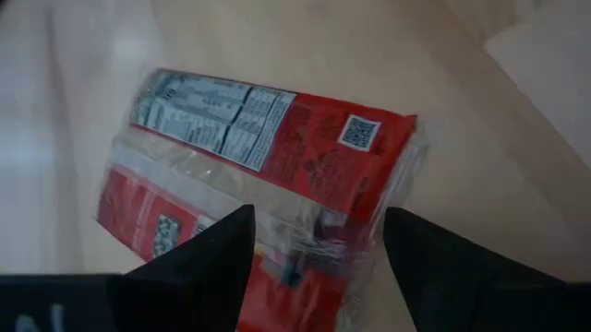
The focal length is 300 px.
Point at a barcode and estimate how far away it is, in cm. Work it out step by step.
Location: (357, 135)
Edge pixels: (353, 147), (364, 119)
Apparent size = √((364 - 353)² + (147 - 119)²) = 30 px
Actual size ≈ 1.1 cm
Depth = focal length · actual size / apparent size = 300 · 1.1 / 30 = 11.0 cm
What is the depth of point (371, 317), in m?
0.101
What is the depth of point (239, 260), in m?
0.083
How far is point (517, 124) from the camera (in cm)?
9.1
